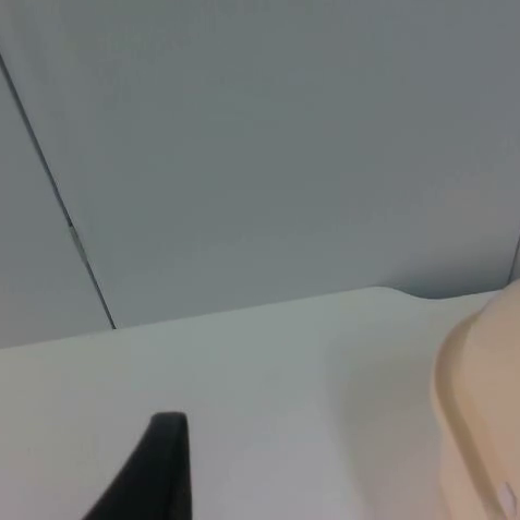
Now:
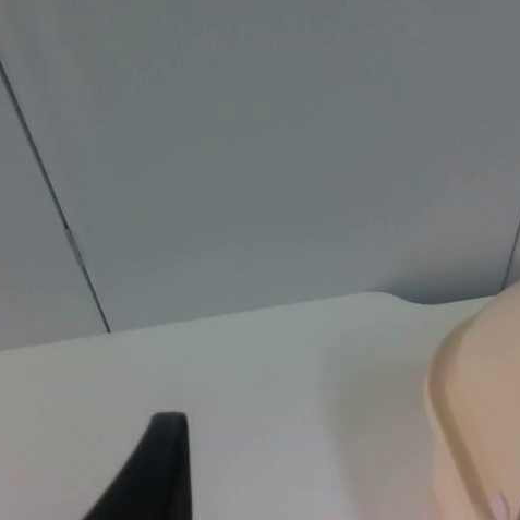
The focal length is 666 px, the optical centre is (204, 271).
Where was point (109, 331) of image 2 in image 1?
[114, 328]
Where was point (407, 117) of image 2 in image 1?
[411, 112]
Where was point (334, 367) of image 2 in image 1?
[338, 364]
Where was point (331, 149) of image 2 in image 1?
[335, 145]
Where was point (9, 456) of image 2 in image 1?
[14, 454]
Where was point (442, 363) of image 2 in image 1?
[447, 359]
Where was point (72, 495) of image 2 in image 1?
[78, 493]
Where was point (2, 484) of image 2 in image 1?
[8, 482]
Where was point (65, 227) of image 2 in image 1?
[69, 225]
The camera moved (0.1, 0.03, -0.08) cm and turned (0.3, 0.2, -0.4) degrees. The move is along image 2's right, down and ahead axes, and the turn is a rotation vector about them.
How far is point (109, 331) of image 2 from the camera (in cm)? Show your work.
Same point in image 1: (114, 328)
Lens distortion: small
Corrected for the turn = (114, 328) rotated by (-0.3, -0.2, 0.4) degrees = (111, 331)
Parallax in x = 111 - 109 = 2 px, too small to triangulate
Depth ~ 67.1 cm
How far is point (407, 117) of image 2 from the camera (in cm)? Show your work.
Same point in image 1: (411, 112)
Lens distortion: small
Corrected for the turn = (411, 112) rotated by (-0.3, -0.2, 0.4) degrees = (409, 117)
Parallax in x = 409 - 407 = 2 px, too small to triangulate
Depth ~ 51.1 cm
